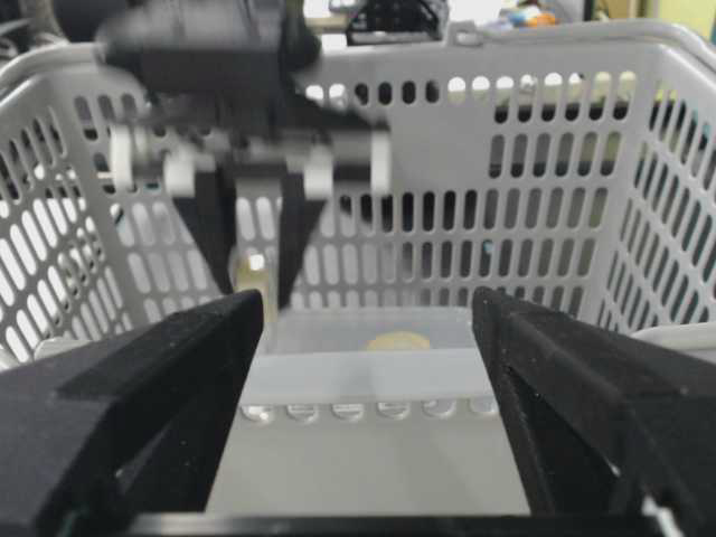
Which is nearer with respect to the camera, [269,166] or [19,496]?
[19,496]

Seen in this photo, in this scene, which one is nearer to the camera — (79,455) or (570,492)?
(79,455)

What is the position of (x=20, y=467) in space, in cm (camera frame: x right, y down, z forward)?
(-3.6, 2.1, 7.9)

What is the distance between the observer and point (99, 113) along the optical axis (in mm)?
412

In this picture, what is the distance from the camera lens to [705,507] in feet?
0.24

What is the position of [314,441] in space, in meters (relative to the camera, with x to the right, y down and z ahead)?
(-0.012, 0.048, 0.217)

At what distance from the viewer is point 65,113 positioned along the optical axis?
16.06 inches

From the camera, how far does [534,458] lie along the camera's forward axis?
4.77 inches

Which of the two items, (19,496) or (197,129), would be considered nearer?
(19,496)

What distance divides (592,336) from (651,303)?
0.946 feet

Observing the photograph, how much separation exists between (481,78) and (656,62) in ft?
0.30

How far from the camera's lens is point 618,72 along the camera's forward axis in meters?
0.39

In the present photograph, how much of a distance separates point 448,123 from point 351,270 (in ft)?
0.35

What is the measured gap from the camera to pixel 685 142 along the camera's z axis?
0.36 meters

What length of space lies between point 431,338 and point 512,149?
12.8 centimetres

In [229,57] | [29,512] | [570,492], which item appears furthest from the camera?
[229,57]

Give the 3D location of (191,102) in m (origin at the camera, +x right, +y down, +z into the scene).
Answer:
(-0.065, -0.071, 0.294)

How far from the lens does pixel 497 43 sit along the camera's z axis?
39.3 centimetres

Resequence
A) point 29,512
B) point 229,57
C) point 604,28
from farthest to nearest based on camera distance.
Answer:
point 604,28 > point 229,57 > point 29,512

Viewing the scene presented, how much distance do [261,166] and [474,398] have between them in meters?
0.15

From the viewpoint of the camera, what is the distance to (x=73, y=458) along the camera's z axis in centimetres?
7.9

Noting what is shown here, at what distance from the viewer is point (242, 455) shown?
221 millimetres

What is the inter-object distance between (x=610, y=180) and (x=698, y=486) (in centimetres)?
36.6
